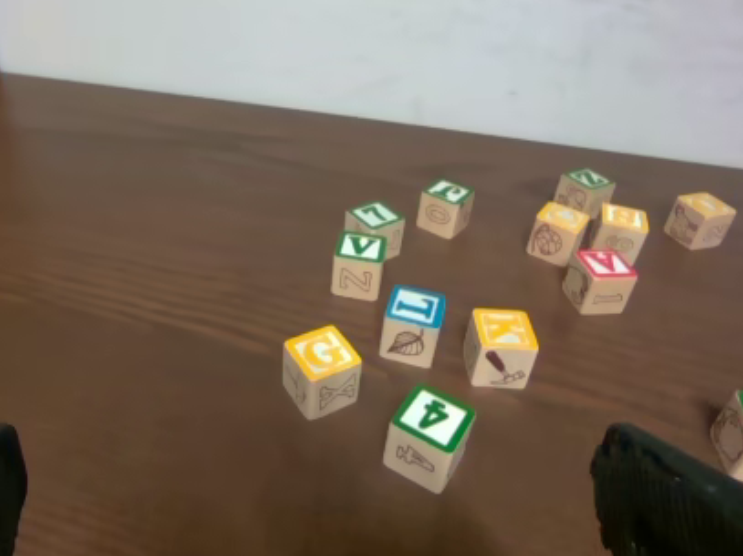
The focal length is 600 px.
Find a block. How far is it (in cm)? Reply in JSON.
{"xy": [431, 423], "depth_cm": 26.2}
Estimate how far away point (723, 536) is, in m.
0.067
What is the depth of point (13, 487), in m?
0.092
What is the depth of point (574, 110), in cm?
56.4
